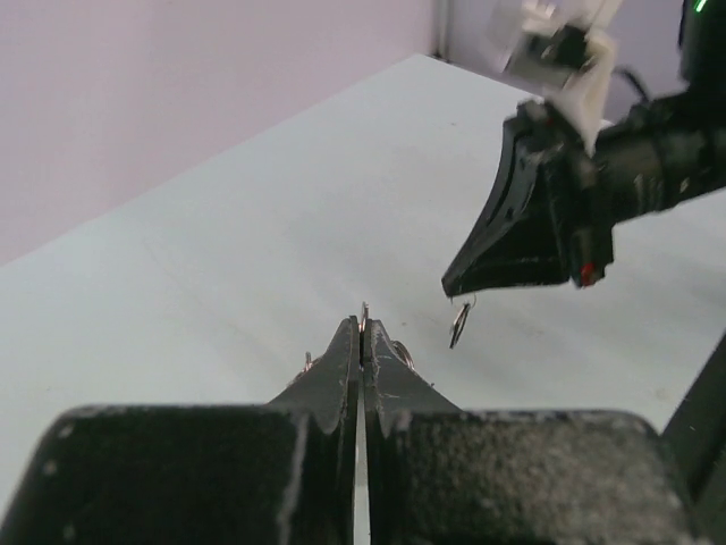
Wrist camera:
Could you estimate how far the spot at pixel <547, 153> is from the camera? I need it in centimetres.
23 centimetres
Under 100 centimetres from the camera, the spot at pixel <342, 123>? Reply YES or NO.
YES
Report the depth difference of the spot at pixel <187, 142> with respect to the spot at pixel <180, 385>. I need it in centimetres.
23 centimetres
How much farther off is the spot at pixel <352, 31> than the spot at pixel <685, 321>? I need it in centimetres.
33 centimetres
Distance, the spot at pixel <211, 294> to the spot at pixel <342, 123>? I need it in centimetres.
40 centimetres
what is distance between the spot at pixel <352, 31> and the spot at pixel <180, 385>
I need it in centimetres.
67 centimetres
